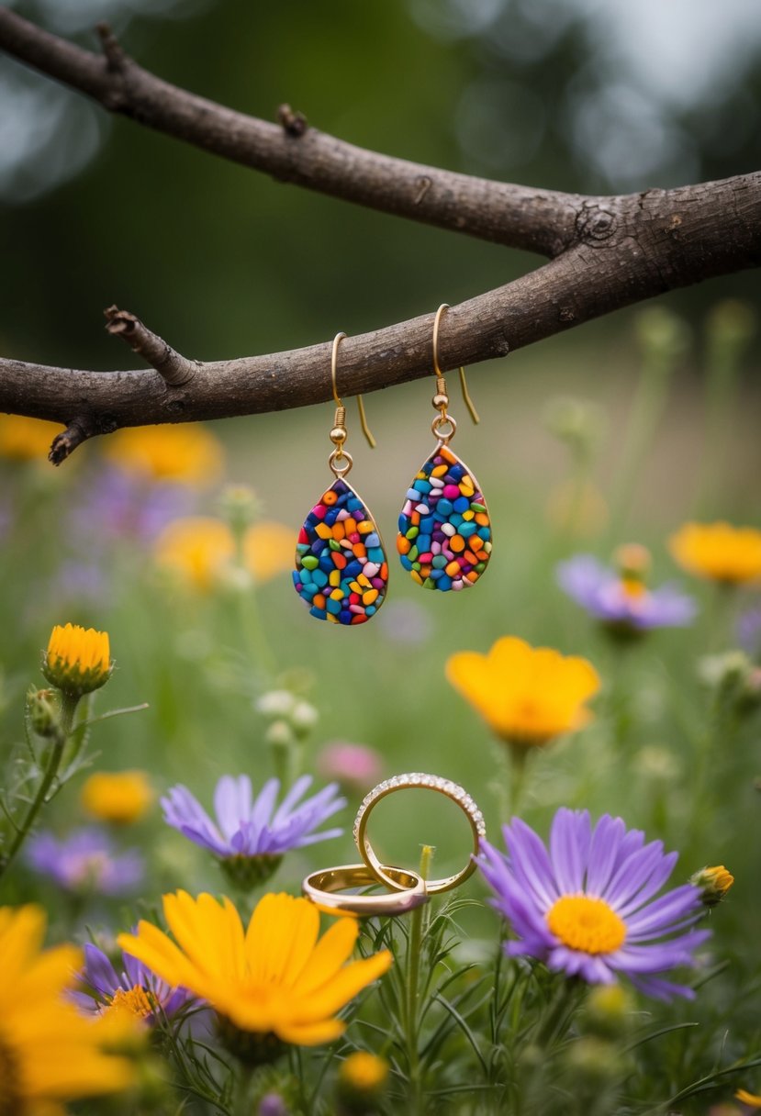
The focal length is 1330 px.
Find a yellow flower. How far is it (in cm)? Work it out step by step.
Pixel: (259, 967)
Edge pixels: (120, 934), (355, 995)
Apparent size = sqrt((355 - 120)**2 + (995 - 934)**2) = 243 px
True size ~ 3.4 cm
Distance from the camera = focal length * true size / apparent size = 1330 * 3.4 / 243 = 18.6 cm
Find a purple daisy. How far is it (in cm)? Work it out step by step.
Pixel: (594, 900)
Edge pixels: (482, 842), (692, 952)
Apparent size = sqrt((692 - 482)**2 + (952 - 842)**2) = 237 px
True size ~ 3.5 cm
Distance from the camera = focal length * true size / apparent size = 1330 * 3.5 / 237 = 19.6 cm
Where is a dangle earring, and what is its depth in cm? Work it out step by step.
Pixel: (341, 539)
Edge pixels: (341, 334), (341, 621)
Apparent size = 621 - 334 = 287 px
True size ~ 5.1 cm
Distance from the camera = focal length * true size / apparent size = 1330 * 5.1 / 287 = 23.6 cm
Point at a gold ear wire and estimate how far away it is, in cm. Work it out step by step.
Pixel: (441, 375)
Edge pixels: (436, 310), (475, 422)
Apparent size = sqrt((475 - 436)**2 + (422 - 310)**2) = 119 px
True size ~ 2.1 cm
Distance from the camera = focal length * true size / apparent size = 1330 * 2.1 / 119 = 23.5 cm
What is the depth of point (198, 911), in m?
0.189
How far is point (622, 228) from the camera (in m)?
0.222
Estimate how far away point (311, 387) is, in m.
0.215
